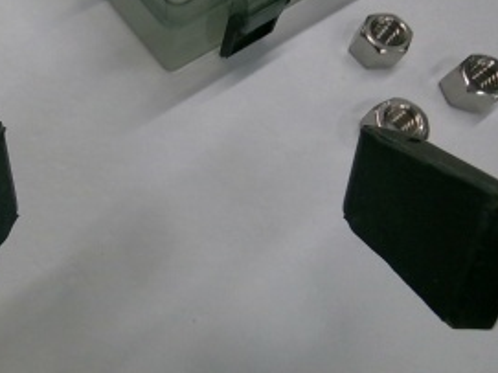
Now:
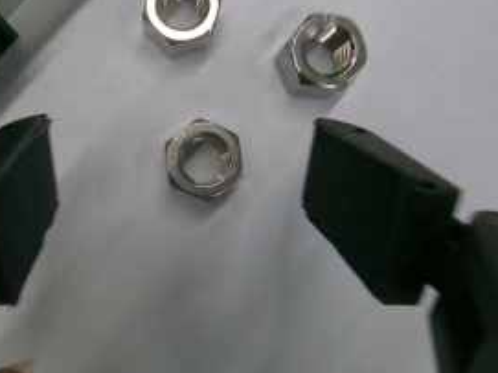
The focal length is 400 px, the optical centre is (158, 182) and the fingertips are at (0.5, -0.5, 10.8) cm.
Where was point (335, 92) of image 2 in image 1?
[489, 105]
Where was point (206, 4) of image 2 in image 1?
[401, 36]
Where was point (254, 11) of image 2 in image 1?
[425, 53]
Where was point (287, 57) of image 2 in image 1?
[456, 75]
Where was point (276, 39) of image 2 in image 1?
[440, 71]
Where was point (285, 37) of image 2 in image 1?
[447, 70]
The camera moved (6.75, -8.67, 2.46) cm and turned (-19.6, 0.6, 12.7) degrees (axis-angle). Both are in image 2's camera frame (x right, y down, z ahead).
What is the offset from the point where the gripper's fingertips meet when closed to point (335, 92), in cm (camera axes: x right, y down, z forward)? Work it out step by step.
In image 1: (489, 105)
Lens distortion: small
Without the rotation = (489, 105) rotated by (19.6, -0.6, -12.7) degrees = (494, -140)
Parallax in y = -140 - 92 = -232 px
Pixels from centre = -140 - 182 = -322 px
Depth = (focal length * move down - pixels from centre * move ahead) / parallax = (400 * (-8.67) - (-322) * 2.46) / (-232) = (-3468 - (-792.12)) / (-232) = -2675.88 / (-232) = 11.5 cm
Right of the camera = (x - centre x) * depth / focal length = (335 - 158) * 11.5 / 400 = 5.1 cm
Down from the camera = (y - centre y) * depth / focal length = (92 - 182) * 11.5 / 400 = -2.6 cm
Offset = (right, down, depth) - fingertips = (5.1, -2.6, 11.5) - (0.5, -0.5, 10.8) = (4.6, -2.1, 0.7) cm
Between the fingers? maybe
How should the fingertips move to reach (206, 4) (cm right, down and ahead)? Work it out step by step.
In image 1: (401, 36)
Lens distortion: small
Without the rotation = (401, 36) rotated by (19.6, -0.6, -12.7) degrees = (390, -215)
Parallax in y = -215 - 4 = -219 px
Pixels from centre = -215 - 182 = -397 px
Depth = (focal length * move down - pixels from centre * move ahead) / parallax = (400 * (-8.67) - (-397) * 2.46) / (-219) = (-3468 - (-976.62)) / (-219) = -2491.38 / (-219) = 11.4 cm
Right of the camera = (x - centre x) * depth / focal length = (206 - 158) * 11.4 / 400 = 1.4 cm
Down from the camera = (y - centre y) * depth / focal length = (4 - 182) * 11.4 / 400 = -5.1 cm
Offset = (right, down, depth) - fingertips = (1.4, -5.1, 11.4) - (0.5, -0.5, 10.8) = (0.9, -4.6, 0.6) cm
Between the fingers? no
